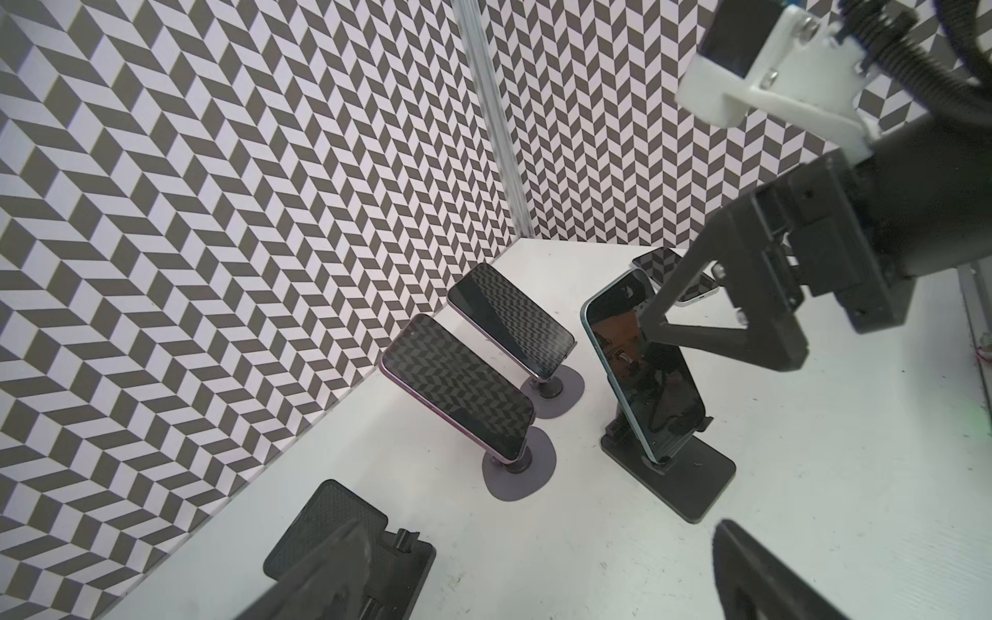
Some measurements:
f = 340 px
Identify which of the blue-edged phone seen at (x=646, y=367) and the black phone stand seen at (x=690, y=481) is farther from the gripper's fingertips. the black phone stand
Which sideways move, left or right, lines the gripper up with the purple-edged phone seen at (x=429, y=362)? left
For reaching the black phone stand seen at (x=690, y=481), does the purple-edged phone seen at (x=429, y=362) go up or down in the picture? down
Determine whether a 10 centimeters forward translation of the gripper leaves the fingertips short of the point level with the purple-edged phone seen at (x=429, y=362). yes
